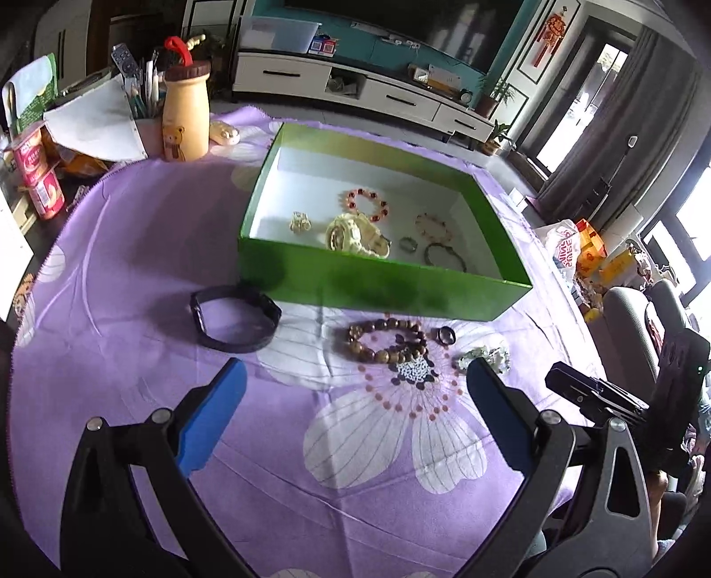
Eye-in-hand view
What depth does the camera see pixel (458, 175) at? (in m) Format: JSON -> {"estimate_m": 0.356}
From the camera, how far is pixel (440, 113)? (in m) Format: JSON -> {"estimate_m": 1.713}
is pixel (532, 183) behind pixel (569, 371) depth-wise
Format: JSON -> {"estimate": true}
